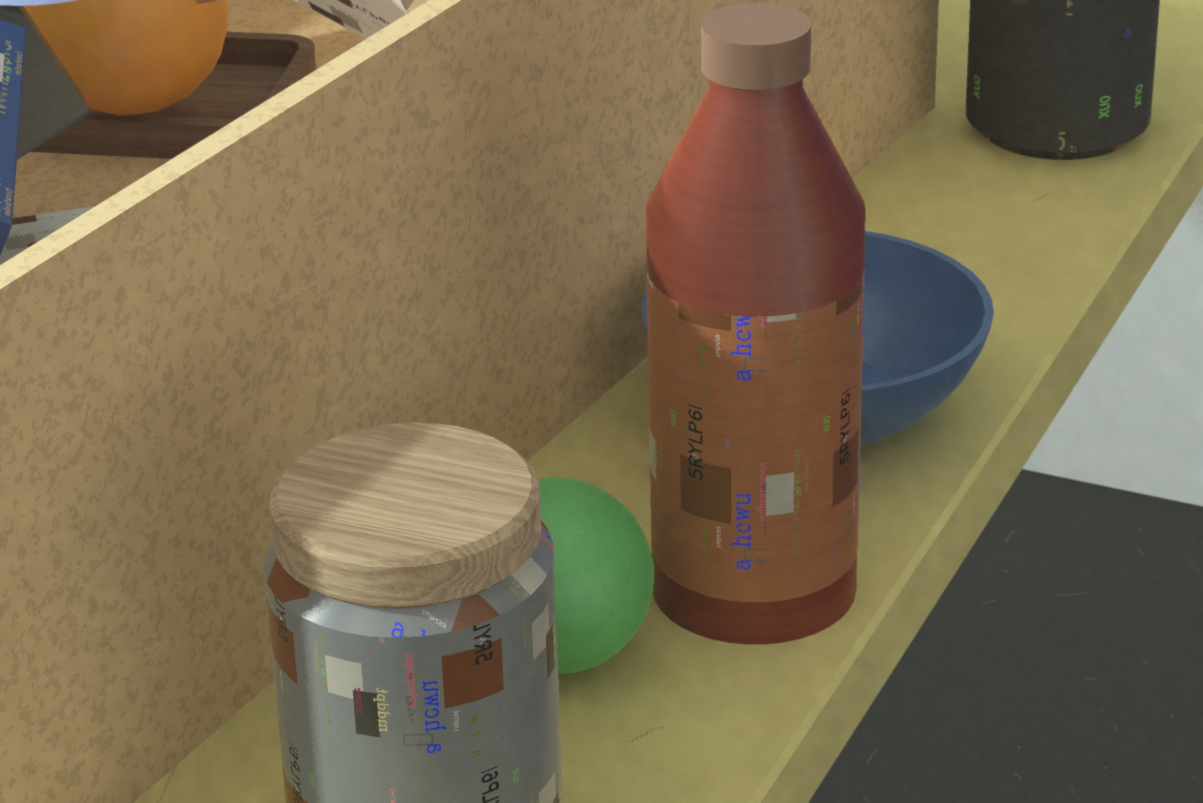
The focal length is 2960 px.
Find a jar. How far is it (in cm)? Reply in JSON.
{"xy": [414, 621], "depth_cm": 70.7}
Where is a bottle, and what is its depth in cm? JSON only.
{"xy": [755, 347], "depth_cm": 82.2}
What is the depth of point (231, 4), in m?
1.304
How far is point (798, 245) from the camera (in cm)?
80.9
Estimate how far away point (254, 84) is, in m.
1.221
